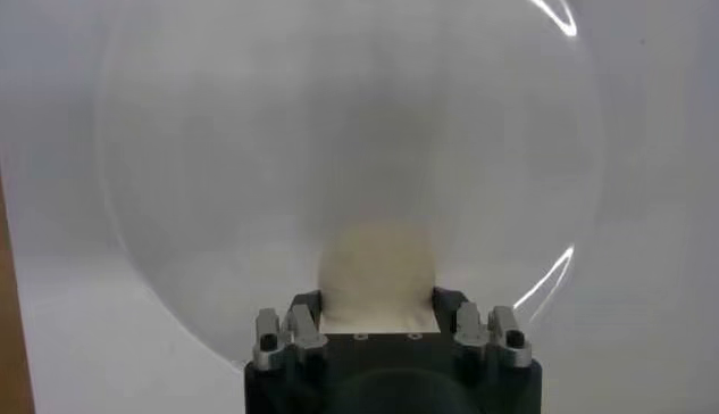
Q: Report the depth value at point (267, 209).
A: 23.9 cm
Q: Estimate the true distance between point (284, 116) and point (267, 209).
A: 5.9 cm
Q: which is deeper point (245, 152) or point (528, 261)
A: point (528, 261)
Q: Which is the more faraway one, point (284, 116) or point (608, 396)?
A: point (608, 396)
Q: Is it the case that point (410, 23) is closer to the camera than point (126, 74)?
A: no
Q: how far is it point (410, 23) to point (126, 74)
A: 17.1 cm
